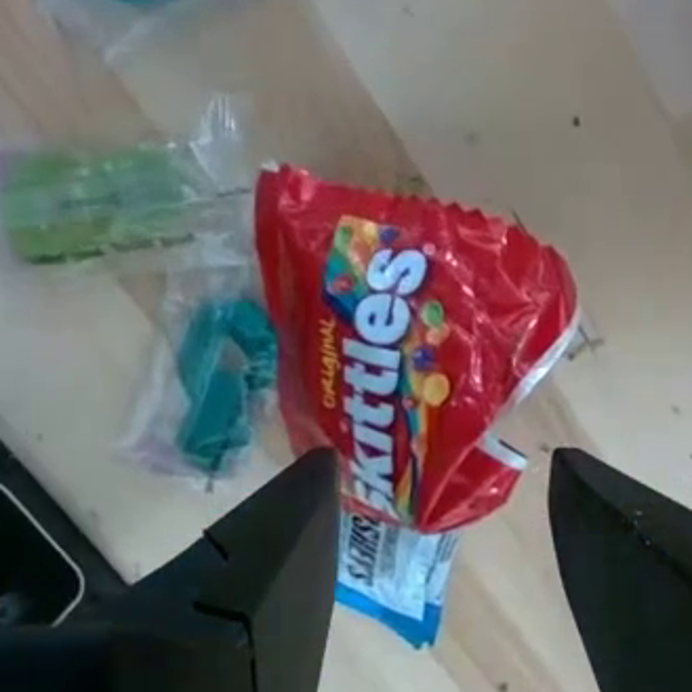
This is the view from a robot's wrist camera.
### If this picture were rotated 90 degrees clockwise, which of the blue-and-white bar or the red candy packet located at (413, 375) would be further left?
the blue-and-white bar

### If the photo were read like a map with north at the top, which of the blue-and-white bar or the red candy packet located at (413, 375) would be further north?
the red candy packet

